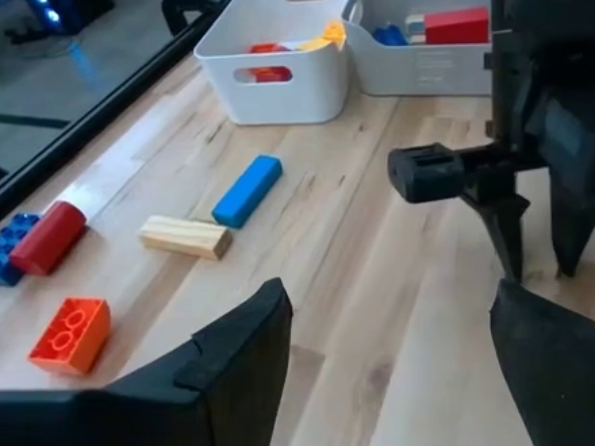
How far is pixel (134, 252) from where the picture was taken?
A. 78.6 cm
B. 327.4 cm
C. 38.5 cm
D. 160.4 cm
C
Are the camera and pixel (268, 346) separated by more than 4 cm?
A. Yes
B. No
A
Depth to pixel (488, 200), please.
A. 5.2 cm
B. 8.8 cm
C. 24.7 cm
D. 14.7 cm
C
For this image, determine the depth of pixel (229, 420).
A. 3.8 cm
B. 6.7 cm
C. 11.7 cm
B
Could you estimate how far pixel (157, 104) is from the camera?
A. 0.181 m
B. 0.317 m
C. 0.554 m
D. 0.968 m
C
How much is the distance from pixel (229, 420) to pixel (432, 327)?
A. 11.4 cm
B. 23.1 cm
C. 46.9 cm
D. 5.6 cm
B
